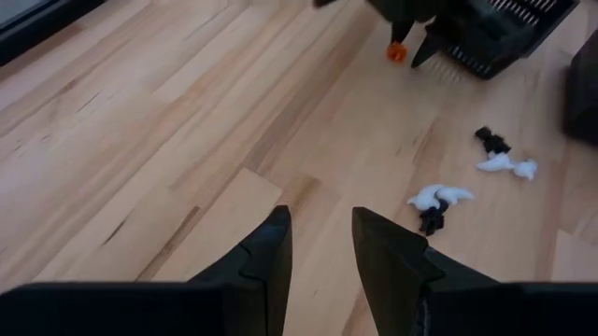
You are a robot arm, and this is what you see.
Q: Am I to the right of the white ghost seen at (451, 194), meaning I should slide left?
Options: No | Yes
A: No
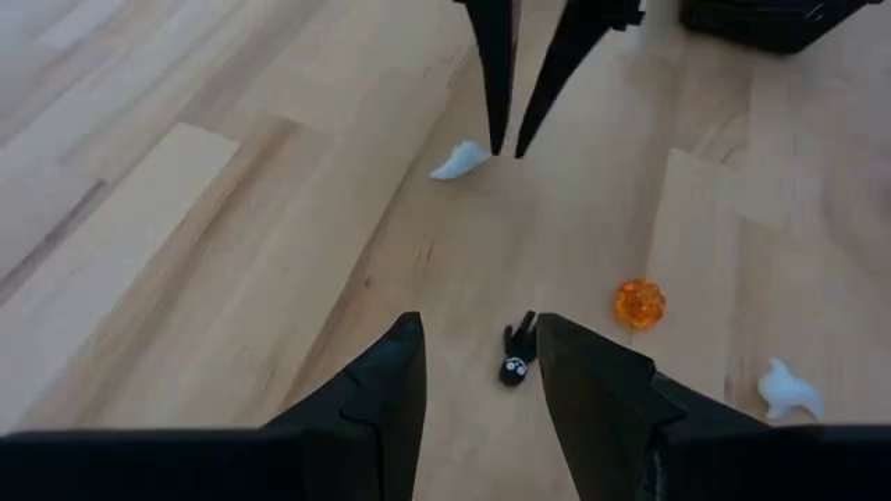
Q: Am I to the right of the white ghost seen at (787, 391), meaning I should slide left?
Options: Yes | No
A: No
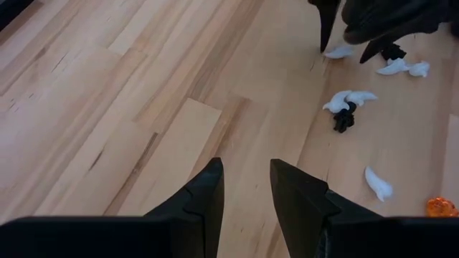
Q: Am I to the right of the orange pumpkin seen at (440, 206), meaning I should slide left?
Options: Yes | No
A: No
